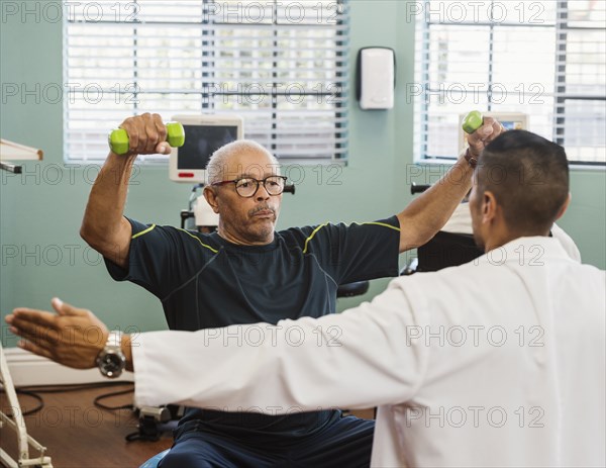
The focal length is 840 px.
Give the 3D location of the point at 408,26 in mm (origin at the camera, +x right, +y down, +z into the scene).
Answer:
(538, -1056, 4262)

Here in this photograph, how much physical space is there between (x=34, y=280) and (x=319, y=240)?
2339 millimetres

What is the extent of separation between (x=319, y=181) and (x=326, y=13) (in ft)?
2.85

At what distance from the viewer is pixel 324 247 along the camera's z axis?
2270 millimetres

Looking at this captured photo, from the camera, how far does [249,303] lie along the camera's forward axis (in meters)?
2.11

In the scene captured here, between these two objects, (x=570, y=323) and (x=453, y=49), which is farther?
(x=453, y=49)

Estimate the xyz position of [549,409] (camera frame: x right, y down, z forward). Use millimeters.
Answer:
(396, 282, 1341)

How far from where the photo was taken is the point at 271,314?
2.12 m

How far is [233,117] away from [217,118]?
0.23ft

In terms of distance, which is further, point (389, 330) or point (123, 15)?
point (123, 15)

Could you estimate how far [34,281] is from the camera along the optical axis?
13.6 ft

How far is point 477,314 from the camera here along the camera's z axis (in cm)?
132

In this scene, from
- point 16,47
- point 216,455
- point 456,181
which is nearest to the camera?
point 216,455

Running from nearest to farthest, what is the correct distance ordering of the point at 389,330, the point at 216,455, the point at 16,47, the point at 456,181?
1. the point at 389,330
2. the point at 216,455
3. the point at 456,181
4. the point at 16,47

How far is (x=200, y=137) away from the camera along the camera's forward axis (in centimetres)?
356

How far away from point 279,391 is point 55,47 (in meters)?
3.27

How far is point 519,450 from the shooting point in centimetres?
136

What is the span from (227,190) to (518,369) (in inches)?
46.0

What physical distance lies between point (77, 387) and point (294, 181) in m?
1.50

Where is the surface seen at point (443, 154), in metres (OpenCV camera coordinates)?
(0.75, -0.42, 4.45)

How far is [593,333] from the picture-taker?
1348 mm

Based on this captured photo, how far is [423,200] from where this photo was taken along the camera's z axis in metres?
2.30
